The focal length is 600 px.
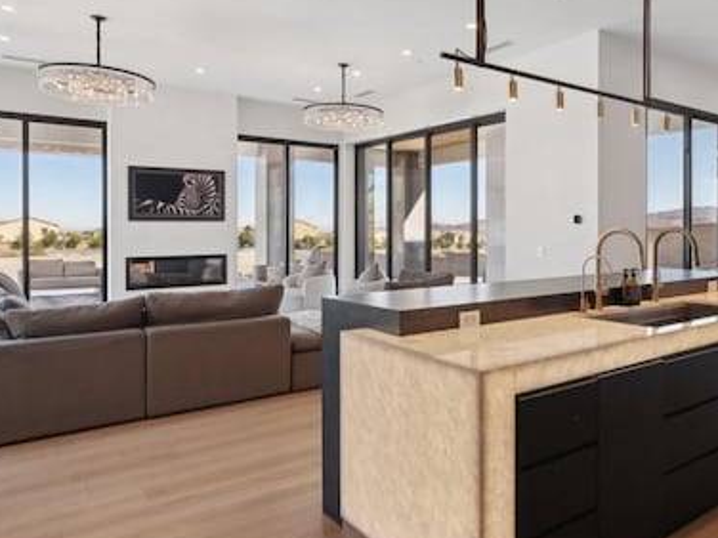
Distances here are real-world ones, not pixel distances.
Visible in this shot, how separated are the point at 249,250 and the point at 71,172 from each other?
2.84 m

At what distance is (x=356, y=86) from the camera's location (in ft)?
29.1

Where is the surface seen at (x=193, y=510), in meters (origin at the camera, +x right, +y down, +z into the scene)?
(-0.77, 1.14, 2.98)

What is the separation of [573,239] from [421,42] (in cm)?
275

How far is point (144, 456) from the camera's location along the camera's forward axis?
12.1 ft

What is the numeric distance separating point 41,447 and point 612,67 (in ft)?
19.7

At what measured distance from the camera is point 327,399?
109 inches

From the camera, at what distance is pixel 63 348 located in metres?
4.10

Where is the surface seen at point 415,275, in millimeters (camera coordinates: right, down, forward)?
(656, 68, 6785)

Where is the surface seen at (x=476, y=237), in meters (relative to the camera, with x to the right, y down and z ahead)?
(1.68, -0.46, 8.38)

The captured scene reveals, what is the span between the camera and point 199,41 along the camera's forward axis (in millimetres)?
6791

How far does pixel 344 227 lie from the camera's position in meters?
10.8

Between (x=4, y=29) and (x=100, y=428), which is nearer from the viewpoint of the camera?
(x=100, y=428)

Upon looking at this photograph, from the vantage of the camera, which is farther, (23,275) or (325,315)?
(23,275)

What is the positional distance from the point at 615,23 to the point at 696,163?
2.64 metres

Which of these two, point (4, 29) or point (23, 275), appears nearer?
point (4, 29)

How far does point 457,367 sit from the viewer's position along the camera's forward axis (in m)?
1.84

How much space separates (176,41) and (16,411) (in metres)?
4.45

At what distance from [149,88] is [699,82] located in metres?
6.39

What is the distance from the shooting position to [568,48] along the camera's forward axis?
626cm

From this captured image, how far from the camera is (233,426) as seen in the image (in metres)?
4.17

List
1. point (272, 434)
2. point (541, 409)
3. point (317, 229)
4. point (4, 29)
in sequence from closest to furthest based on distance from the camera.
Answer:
1. point (541, 409)
2. point (272, 434)
3. point (4, 29)
4. point (317, 229)

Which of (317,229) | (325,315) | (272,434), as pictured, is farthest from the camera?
(317,229)
